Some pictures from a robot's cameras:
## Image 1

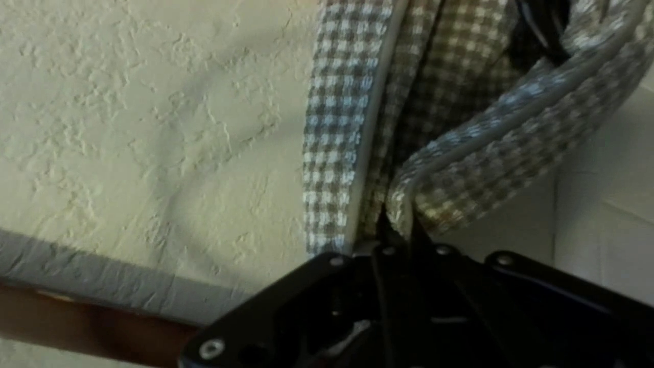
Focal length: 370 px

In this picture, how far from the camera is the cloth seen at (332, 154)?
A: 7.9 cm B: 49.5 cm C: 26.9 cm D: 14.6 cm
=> D
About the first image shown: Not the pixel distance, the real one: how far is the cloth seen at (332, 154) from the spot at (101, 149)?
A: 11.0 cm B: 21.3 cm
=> A
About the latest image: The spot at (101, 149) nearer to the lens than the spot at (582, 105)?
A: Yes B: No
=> B
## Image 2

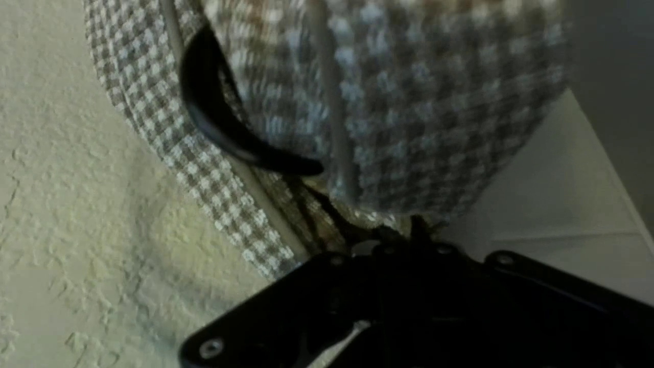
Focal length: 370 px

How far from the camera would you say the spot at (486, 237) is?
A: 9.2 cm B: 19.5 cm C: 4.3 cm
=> B
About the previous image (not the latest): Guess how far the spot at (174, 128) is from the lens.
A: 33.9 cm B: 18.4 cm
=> B
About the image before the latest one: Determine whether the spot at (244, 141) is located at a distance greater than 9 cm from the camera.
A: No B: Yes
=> B
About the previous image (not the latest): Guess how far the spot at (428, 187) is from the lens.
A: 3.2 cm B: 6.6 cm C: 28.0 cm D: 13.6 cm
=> D
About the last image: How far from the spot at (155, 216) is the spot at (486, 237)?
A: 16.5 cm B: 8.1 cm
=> A
